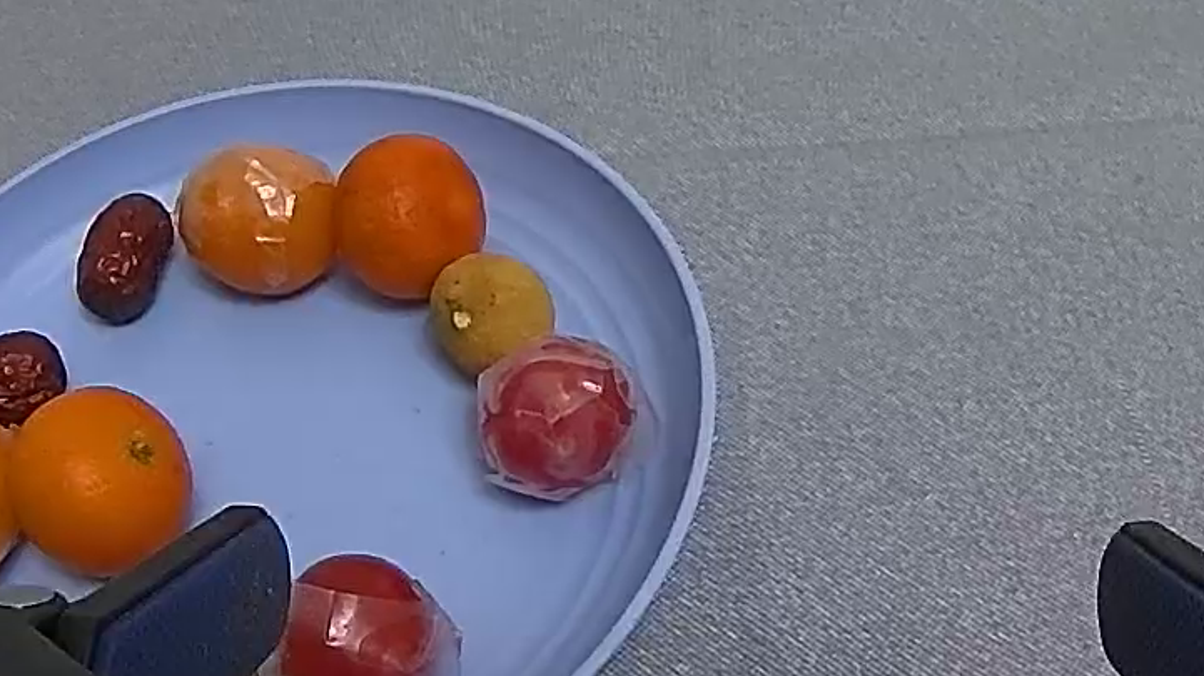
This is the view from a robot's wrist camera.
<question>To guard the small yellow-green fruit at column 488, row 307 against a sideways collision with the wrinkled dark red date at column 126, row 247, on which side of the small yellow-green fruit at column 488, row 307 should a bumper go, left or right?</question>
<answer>Left.</answer>
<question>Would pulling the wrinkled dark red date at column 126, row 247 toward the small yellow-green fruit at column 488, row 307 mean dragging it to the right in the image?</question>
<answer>Yes.</answer>
